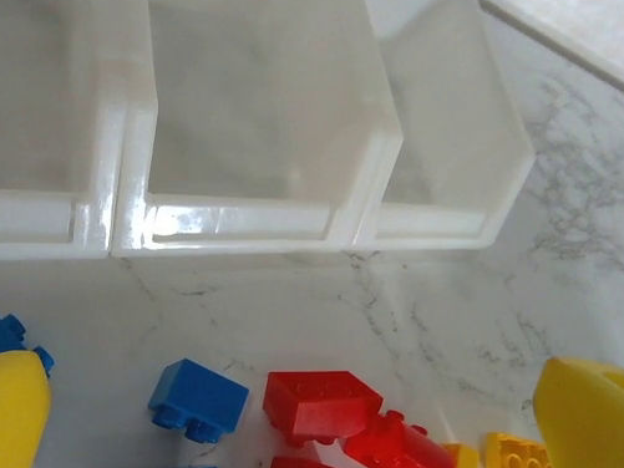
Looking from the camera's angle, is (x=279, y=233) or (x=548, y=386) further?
(x=279, y=233)

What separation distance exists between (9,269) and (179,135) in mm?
112

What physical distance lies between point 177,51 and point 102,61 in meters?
0.123

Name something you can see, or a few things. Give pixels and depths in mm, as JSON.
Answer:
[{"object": "tray", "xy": [126, 224], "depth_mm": 202}]

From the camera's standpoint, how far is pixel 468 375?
0.319 metres

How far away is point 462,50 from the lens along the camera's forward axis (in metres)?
0.338

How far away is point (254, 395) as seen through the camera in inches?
9.49

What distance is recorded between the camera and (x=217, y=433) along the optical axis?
19.8 cm

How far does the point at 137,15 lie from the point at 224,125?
0.340ft

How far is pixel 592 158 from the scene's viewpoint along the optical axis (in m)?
0.517

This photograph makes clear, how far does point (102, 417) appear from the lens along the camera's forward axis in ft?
0.664

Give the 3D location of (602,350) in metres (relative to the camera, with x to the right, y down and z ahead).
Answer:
(0.234, 0.094, 0.404)

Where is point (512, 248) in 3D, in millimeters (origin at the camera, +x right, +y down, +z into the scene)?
(157, 11, 391)

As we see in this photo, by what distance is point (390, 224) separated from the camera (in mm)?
284

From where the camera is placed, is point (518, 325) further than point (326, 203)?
Yes

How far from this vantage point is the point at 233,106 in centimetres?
29.4

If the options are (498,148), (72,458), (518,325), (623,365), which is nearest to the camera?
(72,458)

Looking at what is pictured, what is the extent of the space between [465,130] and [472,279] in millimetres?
105
